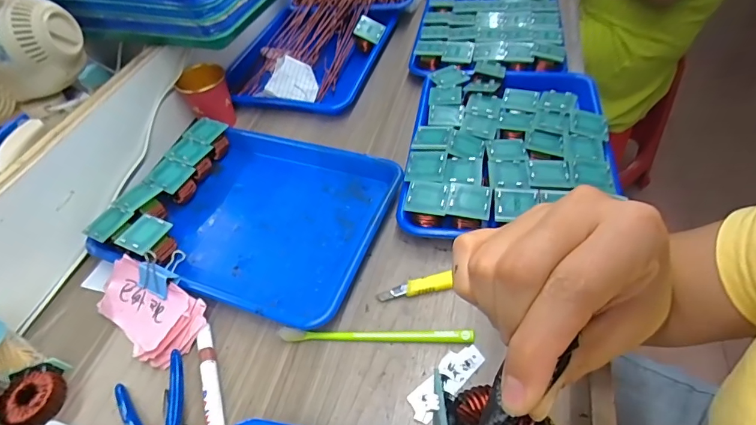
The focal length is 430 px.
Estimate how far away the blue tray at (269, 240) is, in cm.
53.2
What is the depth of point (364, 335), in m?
0.412
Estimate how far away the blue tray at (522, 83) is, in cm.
55.0
